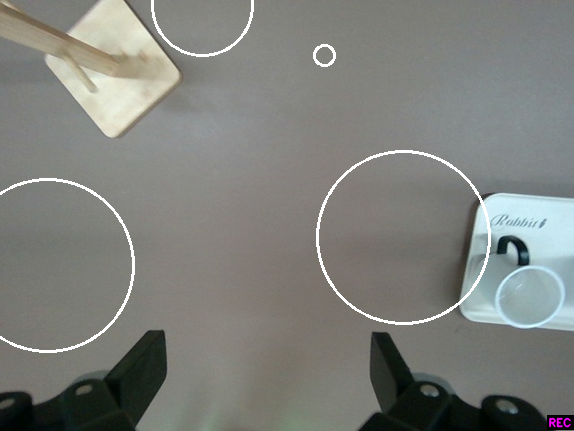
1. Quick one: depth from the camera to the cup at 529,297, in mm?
556
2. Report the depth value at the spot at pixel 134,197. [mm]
591
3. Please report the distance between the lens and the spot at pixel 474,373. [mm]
618
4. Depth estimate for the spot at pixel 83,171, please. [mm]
587
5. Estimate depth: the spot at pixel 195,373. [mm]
652
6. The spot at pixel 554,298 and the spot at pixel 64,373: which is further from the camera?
spot at pixel 64,373
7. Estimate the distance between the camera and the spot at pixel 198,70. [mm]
544
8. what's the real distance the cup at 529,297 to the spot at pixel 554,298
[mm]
52
